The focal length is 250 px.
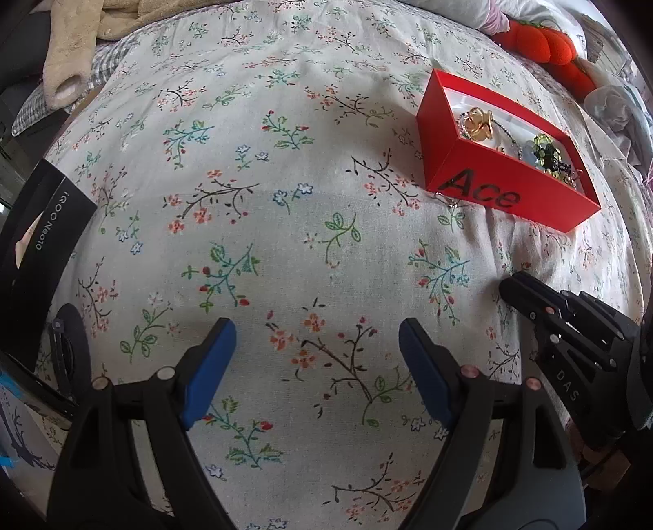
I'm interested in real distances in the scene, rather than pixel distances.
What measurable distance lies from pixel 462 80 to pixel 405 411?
24.3 cm

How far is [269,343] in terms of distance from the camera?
0.119m

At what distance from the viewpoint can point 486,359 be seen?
0.397 ft

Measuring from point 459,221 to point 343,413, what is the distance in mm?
146

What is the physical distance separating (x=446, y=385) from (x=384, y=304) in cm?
7.0

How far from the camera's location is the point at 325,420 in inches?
4.13

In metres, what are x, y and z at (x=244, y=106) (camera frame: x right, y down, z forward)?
(-0.060, -0.127, 0.179)

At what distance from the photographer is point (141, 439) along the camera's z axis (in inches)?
3.47

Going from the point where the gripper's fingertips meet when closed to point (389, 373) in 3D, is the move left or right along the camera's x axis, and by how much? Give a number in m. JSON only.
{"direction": "right", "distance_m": 0.039}

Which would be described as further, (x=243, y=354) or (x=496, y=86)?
(x=496, y=86)

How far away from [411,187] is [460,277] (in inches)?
2.73

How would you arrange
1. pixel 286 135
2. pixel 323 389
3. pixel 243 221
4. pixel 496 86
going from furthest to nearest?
pixel 496 86, pixel 286 135, pixel 243 221, pixel 323 389

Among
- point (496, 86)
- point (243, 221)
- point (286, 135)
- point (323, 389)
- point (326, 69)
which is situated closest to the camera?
point (323, 389)

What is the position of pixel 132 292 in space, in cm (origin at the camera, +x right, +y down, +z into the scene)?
(-11.0, 2.1, 12.1)

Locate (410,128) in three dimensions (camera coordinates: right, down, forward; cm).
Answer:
(8.0, -10.8, 18.1)

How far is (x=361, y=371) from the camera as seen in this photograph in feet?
0.386

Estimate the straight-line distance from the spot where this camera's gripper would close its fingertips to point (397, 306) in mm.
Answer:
47

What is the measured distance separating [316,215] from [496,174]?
0.125 meters

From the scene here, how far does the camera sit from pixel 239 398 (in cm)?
10.6

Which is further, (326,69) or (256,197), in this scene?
(326,69)

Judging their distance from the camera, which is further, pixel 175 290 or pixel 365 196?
pixel 365 196

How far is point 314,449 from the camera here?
0.098 metres

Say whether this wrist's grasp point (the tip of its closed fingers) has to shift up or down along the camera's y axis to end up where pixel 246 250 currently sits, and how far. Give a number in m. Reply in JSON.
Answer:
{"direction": "up", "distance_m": 0.038}

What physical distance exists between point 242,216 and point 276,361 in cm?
8.4

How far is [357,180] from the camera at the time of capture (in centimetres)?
15.6

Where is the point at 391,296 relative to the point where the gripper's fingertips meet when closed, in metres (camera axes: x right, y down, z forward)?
(0.043, -0.012, 0.006)

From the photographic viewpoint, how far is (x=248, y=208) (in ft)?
0.470
